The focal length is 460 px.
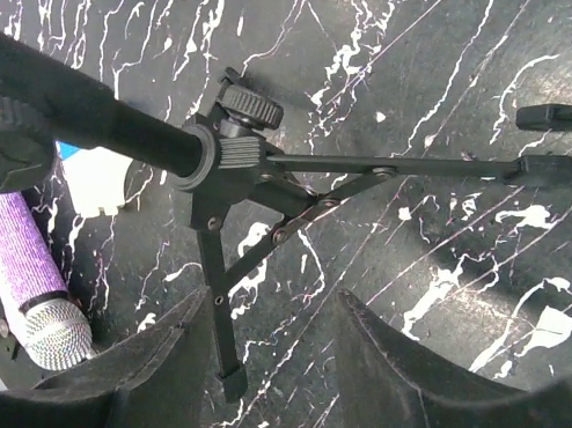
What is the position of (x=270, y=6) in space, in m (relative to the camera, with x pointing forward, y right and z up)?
(0.254, -0.009, 0.113)

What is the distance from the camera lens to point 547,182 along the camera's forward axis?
183 mm

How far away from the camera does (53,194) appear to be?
389 millimetres

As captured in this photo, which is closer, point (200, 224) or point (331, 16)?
point (200, 224)

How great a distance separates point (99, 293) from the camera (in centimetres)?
36.8

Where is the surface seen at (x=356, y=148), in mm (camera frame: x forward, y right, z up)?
(234, 35, 33)

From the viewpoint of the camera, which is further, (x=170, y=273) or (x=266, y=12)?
(x=170, y=273)

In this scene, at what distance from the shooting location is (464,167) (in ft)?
0.586

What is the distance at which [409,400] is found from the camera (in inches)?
2.49

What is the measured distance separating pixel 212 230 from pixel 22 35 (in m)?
0.331

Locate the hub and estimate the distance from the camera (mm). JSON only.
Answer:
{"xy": [235, 154], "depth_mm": 155}

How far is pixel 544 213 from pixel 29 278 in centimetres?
36.4

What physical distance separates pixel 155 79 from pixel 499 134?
21.7 cm

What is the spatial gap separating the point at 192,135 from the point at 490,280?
14.5cm

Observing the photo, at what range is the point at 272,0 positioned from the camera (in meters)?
0.252

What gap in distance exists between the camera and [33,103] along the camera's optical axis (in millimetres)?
99

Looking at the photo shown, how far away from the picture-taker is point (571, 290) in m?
0.188

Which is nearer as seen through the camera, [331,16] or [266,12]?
[331,16]
